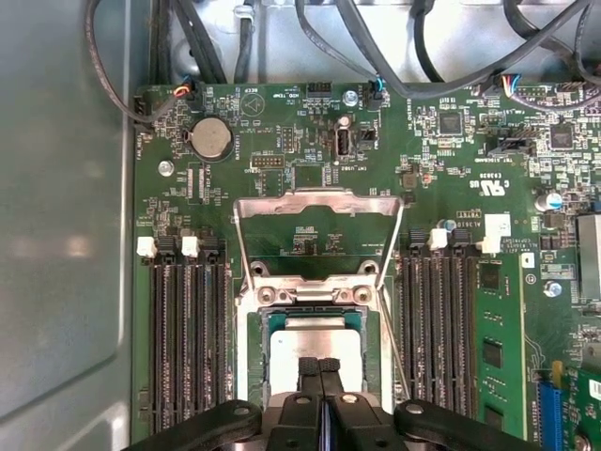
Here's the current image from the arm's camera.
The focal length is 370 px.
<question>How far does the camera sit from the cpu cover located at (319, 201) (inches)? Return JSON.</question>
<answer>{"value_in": 7.3}</answer>
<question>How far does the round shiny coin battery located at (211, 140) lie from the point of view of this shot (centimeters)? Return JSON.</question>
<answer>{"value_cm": 18.4}</answer>
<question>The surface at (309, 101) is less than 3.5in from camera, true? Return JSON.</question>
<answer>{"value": false}</answer>
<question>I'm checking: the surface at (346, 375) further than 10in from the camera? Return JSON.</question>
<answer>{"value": false}</answer>
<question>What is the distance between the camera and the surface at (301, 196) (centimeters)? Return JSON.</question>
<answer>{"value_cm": 18.6}</answer>
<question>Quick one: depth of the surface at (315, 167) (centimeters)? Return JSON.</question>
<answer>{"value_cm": 19.0}</answer>
